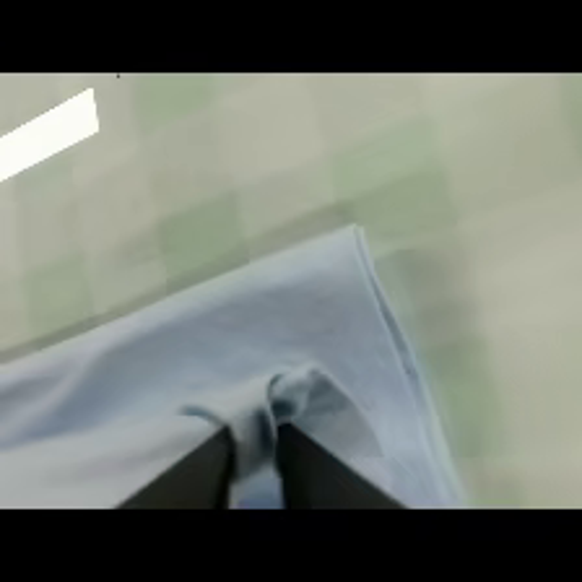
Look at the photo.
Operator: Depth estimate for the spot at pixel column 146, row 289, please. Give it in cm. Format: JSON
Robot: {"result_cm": 26.8}
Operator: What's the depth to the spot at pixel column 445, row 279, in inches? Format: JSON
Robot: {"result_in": 8.5}
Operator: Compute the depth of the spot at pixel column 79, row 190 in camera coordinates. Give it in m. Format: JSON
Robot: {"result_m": 0.288}
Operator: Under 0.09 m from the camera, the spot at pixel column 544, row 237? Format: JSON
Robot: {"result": false}
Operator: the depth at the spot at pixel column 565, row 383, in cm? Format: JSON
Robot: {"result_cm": 19.9}
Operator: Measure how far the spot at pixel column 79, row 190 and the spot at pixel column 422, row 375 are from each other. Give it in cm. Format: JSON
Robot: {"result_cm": 18.2}
